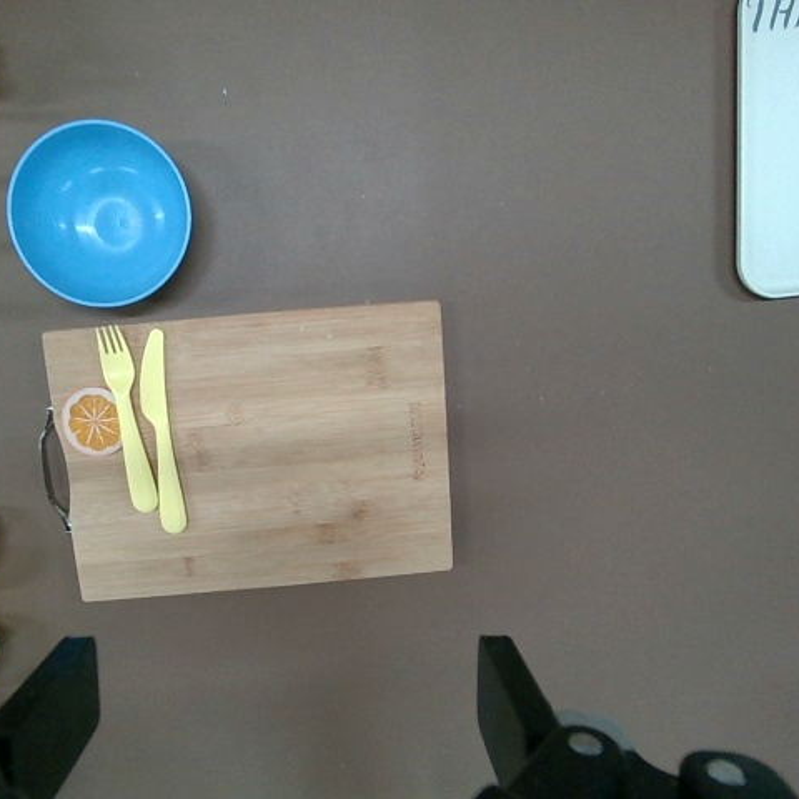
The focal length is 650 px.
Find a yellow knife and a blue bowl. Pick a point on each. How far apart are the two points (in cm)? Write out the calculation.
Yellow knife: at (152, 370), depth ≈ 53.0 cm
Blue bowl: at (97, 198), depth ≈ 50.7 cm
Difference across the image ≈ 13.9 cm
Depth difference = 53.0 - 50.7 = 2.3 cm
Distance = √(difference across the image² + depth difference²) = √(13.9² + 2.3²) = 14.1 cm
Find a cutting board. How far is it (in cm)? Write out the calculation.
Location: (308, 415)
Edge pixels: (67, 465), (444, 436)
Size in pixels = √((444 - 67)² + (465 - 436)²) = 378 px
True size ≈ 32.0 cm
Distance = focal length · true size / size in pixels = 650 · 32.0 / 378 = 55.0 cm
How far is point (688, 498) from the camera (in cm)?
58.6
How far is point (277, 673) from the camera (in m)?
0.594
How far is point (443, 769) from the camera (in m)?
0.618
